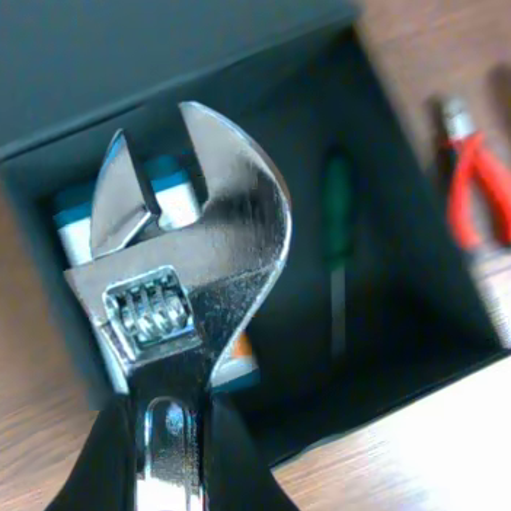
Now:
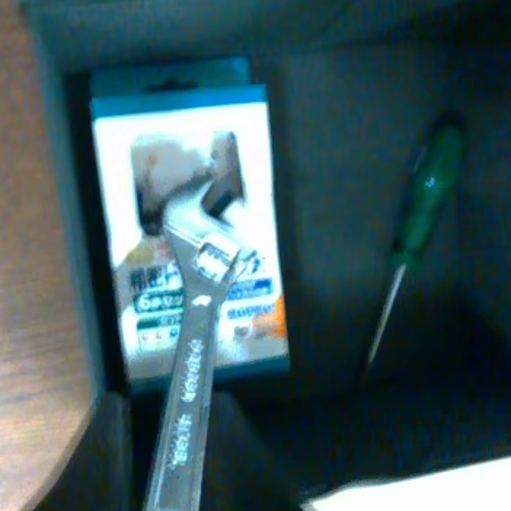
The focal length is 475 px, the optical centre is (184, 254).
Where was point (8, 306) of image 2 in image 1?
[33, 384]
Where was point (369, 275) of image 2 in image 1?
[311, 285]
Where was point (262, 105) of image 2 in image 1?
[186, 184]
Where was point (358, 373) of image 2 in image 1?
[329, 367]
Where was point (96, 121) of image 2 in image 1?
[64, 228]
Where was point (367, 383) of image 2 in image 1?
[339, 373]
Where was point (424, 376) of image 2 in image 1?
[383, 354]
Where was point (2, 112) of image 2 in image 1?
out of view
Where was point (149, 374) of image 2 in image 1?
hidden
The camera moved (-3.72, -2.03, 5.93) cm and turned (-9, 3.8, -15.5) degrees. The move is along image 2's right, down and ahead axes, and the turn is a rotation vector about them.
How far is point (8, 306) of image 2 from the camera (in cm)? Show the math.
In image 1: (33, 384)
Lens distortion: small
Corrected for the turn = (33, 384) rotated by (9, -3.8, 15.5) degrees = (-18, 261)
Parallax in y = 261 - 306 = -45 px
Pixels from centre = 261 - 254 = 7 px
Depth = (focal length · move down - pixels from centre · move ahead) / parallax = (475 · (-2.03) - 7 · 5.93) / (-45) = (-964.25 - 41.51) / (-45) = -1005.76 / (-45) = 22.4 cm
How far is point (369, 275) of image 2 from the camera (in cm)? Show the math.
In image 1: (311, 285)
Lens distortion: small
Corrected for the turn = (311, 285) rotated by (9, -3.8, 15.5) degrees = (275, 239)
Parallax in x = 275 - 369 = -94 px
Pixels from centre = 275 - 184 = 91 px
Depth = (focal length · move right - pixels from centre · move ahead) / parallax = (475 · (-3.72) - 91 · 5.93) / (-94) = (-1767 - 539.63) / (-94) = -2306.63 / (-94) = 24.5 cm
